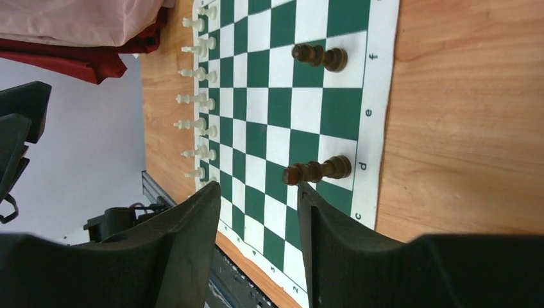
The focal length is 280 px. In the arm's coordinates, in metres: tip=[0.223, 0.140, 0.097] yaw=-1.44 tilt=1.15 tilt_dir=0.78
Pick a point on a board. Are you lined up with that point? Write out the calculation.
Board: pixel (297, 113)
Where the gripper would land, going straight down: (354, 175)
Error right in the picture ≈ -0.060 m
Error up in the picture ≈ 0.048 m
Picture right, in the arm's axes = (cos(yaw), sin(yaw)) = (cos(-1.44), sin(-1.44)) = (0.130, -0.991)
Picture up, in the arm's axes = (-sin(yaw), cos(yaw)) = (0.991, 0.130)
Move = error right × picture right + error up × picture up = -0.060 × (0.130, -0.991) + 0.048 × (0.991, 0.130) = (0.040, 0.066) m
New position = tip + move = (0.223, 0.140) + (0.040, 0.066) = (0.263, 0.206) m
Length of the move = √(0.040² + 0.066²) = 0.077 m
Lined up (within 0.02 m)? 0.077 ≥ 0.02, so no
